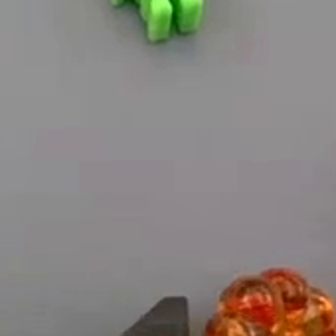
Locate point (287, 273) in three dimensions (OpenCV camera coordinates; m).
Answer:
(0.020, 0.017, 0.103)

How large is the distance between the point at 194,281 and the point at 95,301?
0.02 meters

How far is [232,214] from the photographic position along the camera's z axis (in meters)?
0.12

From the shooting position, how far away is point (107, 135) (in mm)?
122

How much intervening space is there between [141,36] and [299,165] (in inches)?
1.60

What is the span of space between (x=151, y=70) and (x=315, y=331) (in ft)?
0.20

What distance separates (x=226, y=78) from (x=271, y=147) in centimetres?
1.7

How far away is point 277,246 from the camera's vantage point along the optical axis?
0.12 meters

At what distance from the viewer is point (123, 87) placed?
0.415 ft

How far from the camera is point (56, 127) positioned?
0.401 ft

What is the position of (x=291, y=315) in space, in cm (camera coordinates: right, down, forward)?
(1.9, 2.3, 9.8)

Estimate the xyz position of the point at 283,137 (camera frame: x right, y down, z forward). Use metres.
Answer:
(0.022, -0.006, 0.125)

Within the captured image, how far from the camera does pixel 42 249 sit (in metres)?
0.11

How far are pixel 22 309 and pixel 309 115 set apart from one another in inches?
2.57

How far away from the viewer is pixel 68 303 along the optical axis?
4.28 inches

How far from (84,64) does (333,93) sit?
50mm

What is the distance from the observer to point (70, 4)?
134 millimetres

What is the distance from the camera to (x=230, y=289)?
0.339ft
